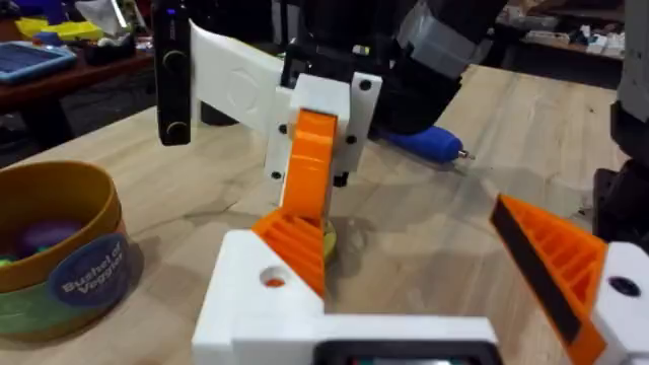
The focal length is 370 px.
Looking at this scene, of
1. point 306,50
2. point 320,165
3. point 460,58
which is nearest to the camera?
point 320,165

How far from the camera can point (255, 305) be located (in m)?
0.12

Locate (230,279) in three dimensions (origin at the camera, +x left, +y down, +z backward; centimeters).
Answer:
(3.2, 3.2, -12.8)

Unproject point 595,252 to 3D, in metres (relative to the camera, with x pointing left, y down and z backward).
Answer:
(-0.117, 0.028, -0.157)

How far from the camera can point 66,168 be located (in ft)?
1.14

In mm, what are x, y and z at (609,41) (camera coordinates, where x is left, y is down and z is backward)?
(-1081, -545, -1385)

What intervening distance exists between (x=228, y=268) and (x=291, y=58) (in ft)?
0.53

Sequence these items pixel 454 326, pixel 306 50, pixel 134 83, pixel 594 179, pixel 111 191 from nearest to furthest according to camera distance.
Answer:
pixel 454 326, pixel 306 50, pixel 111 191, pixel 594 179, pixel 134 83

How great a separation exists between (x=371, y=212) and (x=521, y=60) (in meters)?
1.50

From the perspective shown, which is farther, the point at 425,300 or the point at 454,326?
the point at 425,300

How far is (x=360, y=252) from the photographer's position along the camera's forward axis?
1.286 feet

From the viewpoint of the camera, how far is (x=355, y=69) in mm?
239

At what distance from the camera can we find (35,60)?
1106 mm

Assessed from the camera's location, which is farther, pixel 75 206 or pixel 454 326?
pixel 75 206

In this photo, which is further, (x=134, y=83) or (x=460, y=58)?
(x=134, y=83)

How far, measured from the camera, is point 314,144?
0.17 m

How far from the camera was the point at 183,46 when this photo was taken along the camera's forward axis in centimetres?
28.8

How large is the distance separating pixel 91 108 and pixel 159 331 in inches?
118.23

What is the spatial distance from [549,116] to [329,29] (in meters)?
0.58

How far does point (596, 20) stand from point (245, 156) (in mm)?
1766

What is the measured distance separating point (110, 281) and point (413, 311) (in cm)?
26.5

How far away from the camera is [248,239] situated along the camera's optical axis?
0.14m

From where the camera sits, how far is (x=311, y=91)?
19.9 centimetres
